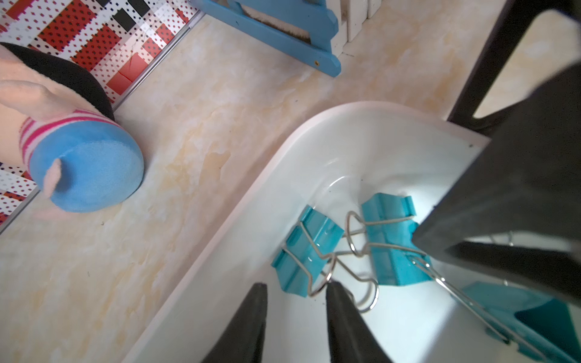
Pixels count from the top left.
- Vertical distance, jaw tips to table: 57 mm.
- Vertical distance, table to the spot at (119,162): 42 mm.
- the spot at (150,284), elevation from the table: 0 mm.
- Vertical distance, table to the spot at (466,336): 0 mm.
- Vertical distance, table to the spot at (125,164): 36 mm.
